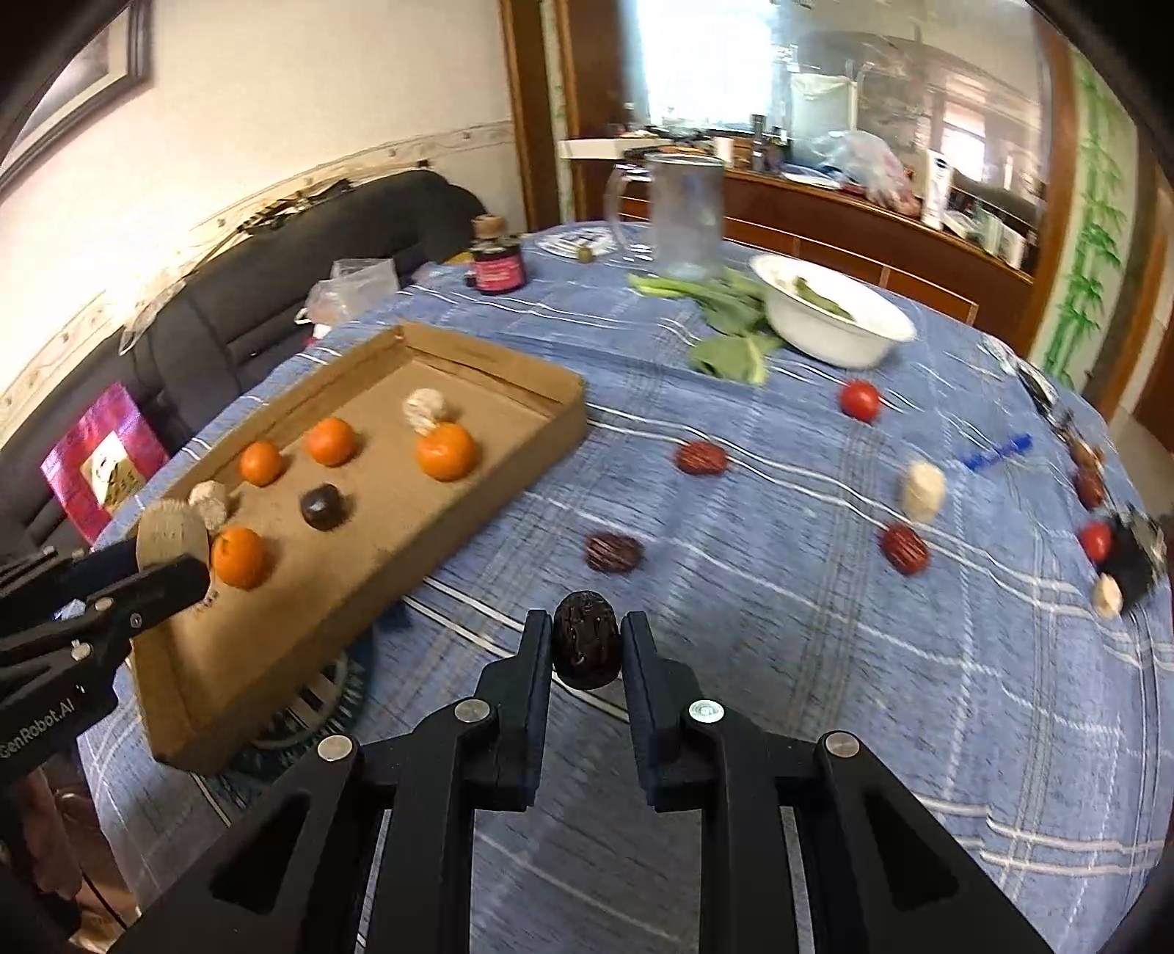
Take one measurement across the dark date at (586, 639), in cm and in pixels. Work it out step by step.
Actual size ≈ 2.9 cm
Edges: (586, 590), (586, 691)
Size in the image = 691 - 590 = 101 px
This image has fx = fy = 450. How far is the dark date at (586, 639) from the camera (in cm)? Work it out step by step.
Depth = focal length · actual size / size in the image = 450 · 2.9 / 101 = 12.9 cm
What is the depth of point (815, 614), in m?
0.18
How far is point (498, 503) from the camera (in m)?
0.23
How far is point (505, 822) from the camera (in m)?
0.14
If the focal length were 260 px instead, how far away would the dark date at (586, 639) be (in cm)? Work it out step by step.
Depth = focal length · actual size / size in the image = 260 · 2.9 / 101 = 7.5 cm
